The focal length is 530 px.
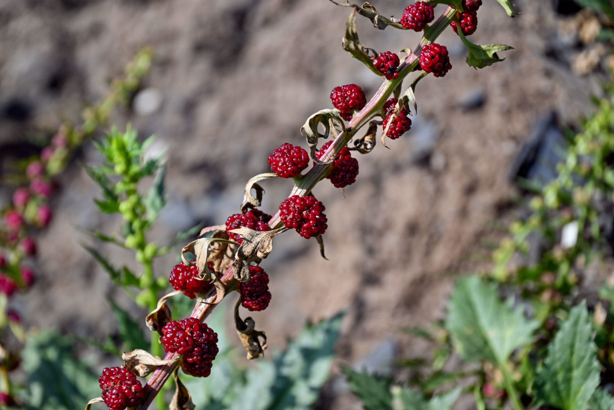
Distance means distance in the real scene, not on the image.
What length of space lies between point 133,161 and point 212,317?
0.68 meters

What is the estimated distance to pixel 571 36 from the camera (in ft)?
8.70

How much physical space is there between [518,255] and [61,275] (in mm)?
2363

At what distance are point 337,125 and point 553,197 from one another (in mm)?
1530

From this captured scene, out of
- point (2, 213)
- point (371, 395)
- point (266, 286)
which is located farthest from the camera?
point (2, 213)

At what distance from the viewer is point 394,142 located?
277cm

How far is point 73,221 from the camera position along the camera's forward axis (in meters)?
2.97

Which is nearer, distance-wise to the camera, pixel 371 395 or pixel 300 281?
pixel 371 395

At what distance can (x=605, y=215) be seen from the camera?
7.46ft

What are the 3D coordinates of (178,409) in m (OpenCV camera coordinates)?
(-0.24, 0.38, 0.99)

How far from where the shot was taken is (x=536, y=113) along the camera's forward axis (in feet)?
8.50

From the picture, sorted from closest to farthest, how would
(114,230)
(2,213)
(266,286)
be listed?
(266,286) → (2,213) → (114,230)

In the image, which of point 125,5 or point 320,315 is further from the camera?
point 125,5

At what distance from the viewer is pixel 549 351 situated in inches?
58.4

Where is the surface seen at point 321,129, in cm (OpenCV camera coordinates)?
(6, -30, 208)

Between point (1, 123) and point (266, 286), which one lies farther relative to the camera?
point (1, 123)

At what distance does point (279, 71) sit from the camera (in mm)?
3101

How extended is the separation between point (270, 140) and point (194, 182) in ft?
1.61

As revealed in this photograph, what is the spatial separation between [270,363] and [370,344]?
30.6 inches

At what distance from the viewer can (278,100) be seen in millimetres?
3044

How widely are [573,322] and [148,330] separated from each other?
2.03 meters

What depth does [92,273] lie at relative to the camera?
289 cm

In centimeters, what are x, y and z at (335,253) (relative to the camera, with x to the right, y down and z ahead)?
(15, 25, 273)
